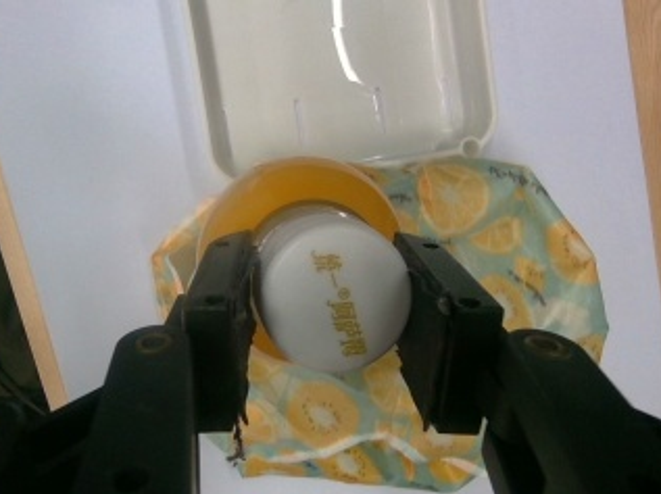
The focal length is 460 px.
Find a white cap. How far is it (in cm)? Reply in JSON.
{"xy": [334, 299], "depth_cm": 9.0}
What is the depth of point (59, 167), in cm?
32.4
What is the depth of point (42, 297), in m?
0.33
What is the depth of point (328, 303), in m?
0.09
